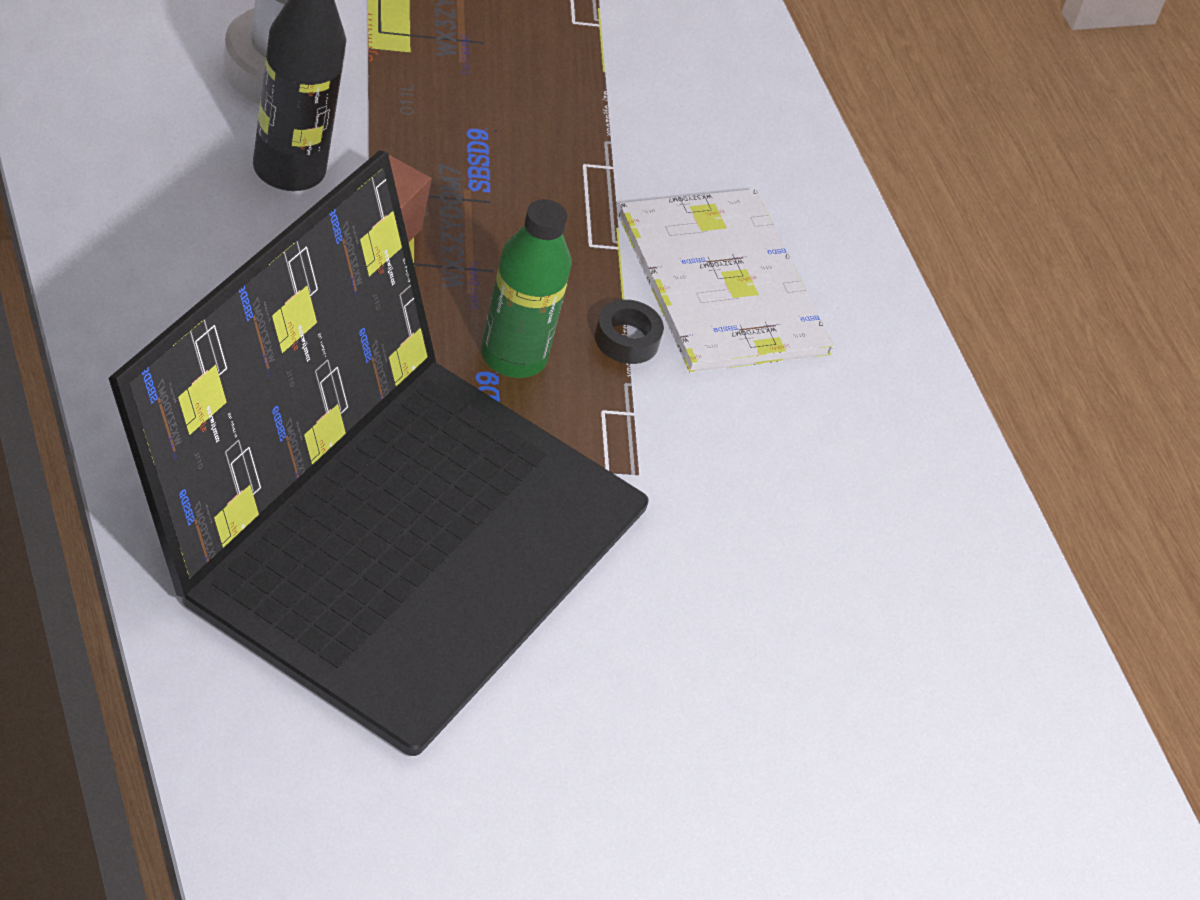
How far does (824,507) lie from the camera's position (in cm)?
218.4

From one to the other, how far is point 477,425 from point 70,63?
49.6cm

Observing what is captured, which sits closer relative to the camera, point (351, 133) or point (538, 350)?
point (538, 350)

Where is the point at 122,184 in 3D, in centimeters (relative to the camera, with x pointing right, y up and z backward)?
(-37.9, 21.1, -227.2)

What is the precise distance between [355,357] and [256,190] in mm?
256

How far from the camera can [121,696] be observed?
9.064 feet

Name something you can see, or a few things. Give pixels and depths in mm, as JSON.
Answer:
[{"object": "bottle", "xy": [528, 293], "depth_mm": 2141}, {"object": "book", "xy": [724, 280], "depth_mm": 2309}]

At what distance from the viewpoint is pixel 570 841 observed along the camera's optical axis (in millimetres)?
1941

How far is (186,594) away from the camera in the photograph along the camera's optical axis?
2001 millimetres

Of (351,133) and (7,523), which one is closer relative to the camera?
(7,523)

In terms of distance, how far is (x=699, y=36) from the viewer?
2523 mm

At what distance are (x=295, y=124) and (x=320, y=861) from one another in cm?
63.7

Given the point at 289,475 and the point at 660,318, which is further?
the point at 660,318

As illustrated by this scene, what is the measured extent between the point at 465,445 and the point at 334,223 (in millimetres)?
203

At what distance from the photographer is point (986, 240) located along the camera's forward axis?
3.420 m

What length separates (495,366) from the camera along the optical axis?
220.8 centimetres

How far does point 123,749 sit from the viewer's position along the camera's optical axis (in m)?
2.723

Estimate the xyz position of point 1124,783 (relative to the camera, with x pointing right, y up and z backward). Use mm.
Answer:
(378, -240, -2061)
